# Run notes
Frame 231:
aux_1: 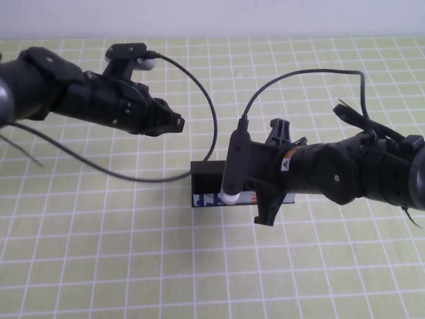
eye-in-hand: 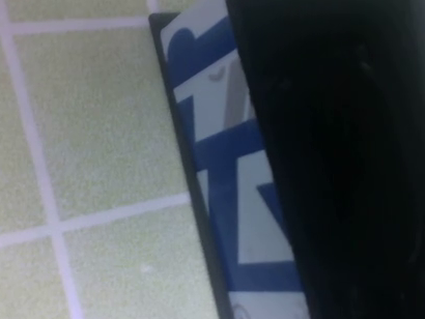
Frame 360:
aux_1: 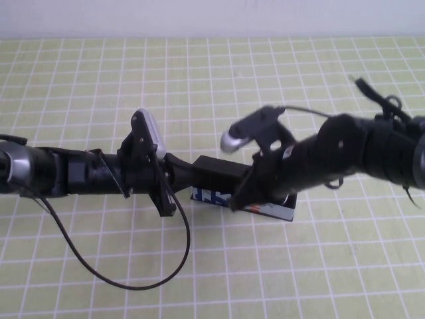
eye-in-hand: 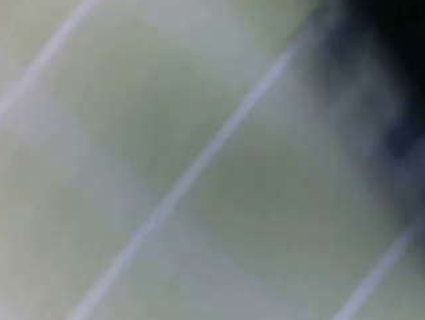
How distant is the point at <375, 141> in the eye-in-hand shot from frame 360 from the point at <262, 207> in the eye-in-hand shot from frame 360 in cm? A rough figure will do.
About 3 cm.
